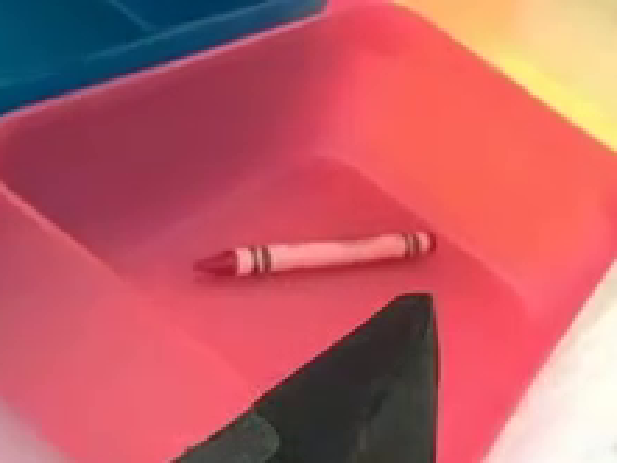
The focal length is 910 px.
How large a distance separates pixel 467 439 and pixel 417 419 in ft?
0.636

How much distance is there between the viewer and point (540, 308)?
335 millimetres

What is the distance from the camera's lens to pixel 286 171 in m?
0.350

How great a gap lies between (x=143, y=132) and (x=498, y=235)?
144 millimetres

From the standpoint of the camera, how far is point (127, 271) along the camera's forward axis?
288mm

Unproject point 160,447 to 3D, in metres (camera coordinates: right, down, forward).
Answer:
(-0.033, 0.050, 0.223)

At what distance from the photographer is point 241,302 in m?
0.297

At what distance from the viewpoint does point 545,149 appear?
0.323 metres

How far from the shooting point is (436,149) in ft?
1.139

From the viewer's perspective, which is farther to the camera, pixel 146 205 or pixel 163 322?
pixel 146 205

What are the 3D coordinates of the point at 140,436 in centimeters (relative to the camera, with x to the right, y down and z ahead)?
(-3.7, 4.8, 22.6)

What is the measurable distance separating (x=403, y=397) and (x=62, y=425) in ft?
0.579

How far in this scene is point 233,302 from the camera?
296 millimetres

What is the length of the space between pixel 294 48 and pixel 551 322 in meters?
0.134

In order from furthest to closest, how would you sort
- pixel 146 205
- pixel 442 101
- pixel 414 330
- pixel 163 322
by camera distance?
pixel 442 101 → pixel 146 205 → pixel 163 322 → pixel 414 330

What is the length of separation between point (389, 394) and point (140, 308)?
0.436ft

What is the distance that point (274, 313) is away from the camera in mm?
298

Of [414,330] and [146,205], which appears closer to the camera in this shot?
[414,330]

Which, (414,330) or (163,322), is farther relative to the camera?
(163,322)

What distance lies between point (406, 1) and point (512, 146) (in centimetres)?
9.6

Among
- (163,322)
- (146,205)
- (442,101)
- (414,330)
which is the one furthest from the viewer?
(442,101)

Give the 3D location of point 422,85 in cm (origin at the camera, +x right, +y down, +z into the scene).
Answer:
(4.4, -5.6, 34.0)

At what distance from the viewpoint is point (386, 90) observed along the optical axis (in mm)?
348
